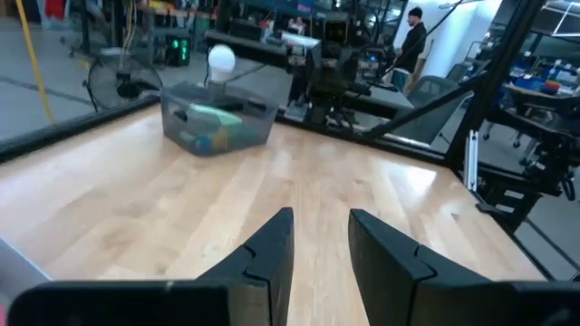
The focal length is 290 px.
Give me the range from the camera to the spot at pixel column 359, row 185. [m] 0.530 metres
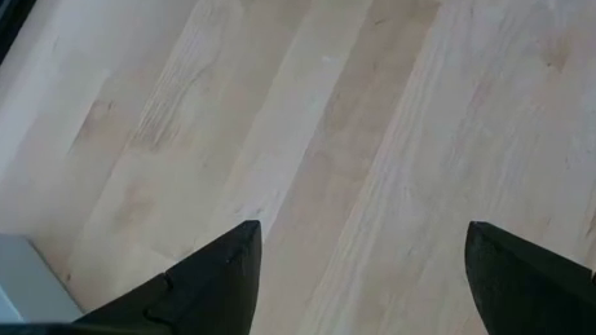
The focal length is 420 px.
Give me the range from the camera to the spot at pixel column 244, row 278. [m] 0.092 metres
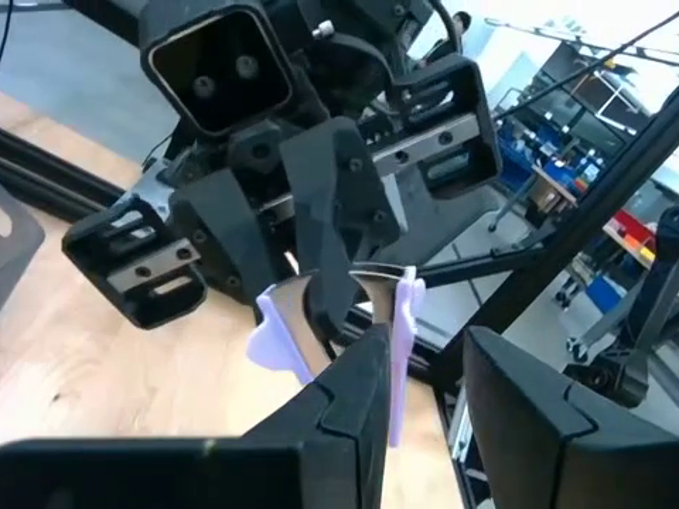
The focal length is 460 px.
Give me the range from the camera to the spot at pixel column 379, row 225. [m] 0.192 metres
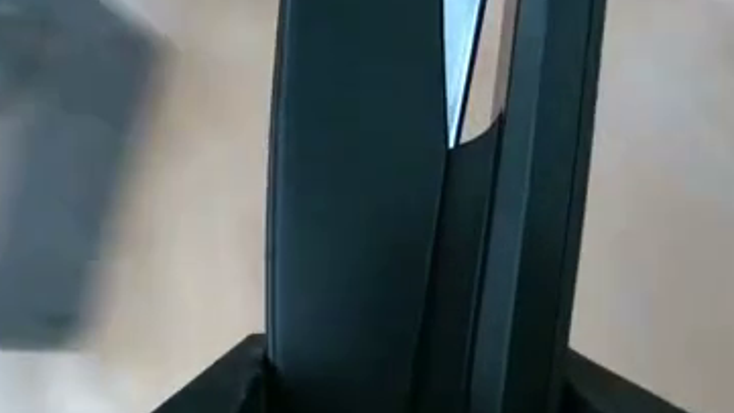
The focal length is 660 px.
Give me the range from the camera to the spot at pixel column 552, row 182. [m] 0.080 metres
